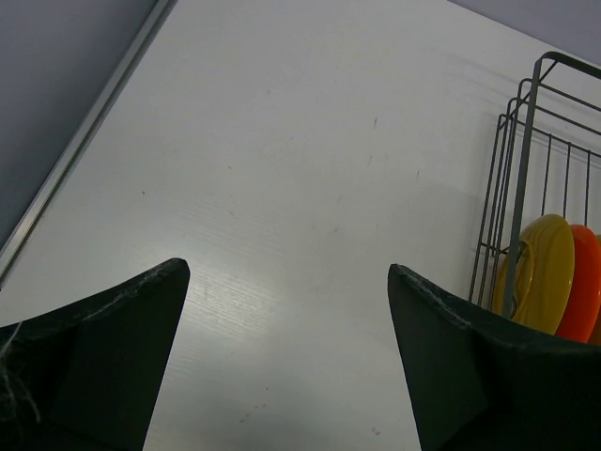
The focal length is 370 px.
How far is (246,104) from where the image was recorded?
44.8 cm

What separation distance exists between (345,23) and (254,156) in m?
0.248

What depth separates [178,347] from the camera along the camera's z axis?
1.179 ft

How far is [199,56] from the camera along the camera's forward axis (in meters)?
0.457

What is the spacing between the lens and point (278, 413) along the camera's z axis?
1.172 feet

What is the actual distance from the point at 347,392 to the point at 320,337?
0.198 feet

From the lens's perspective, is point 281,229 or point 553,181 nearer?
point 281,229

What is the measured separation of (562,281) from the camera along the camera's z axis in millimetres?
296

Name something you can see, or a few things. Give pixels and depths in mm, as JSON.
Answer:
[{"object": "orange plate", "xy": [582, 282], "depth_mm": 298}, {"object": "yellow plate", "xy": [545, 272], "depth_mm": 311}]

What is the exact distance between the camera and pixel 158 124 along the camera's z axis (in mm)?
422

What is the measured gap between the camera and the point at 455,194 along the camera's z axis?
46.1cm

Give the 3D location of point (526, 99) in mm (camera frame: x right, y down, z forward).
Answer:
(309, -178, 499)

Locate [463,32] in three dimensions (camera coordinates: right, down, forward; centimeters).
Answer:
(24.4, -29.5, 54.7)

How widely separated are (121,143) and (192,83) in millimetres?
112

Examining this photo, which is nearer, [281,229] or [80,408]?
[80,408]

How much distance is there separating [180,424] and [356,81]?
445 mm

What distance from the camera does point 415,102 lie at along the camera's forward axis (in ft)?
1.613

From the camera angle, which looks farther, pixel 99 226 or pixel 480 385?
pixel 99 226
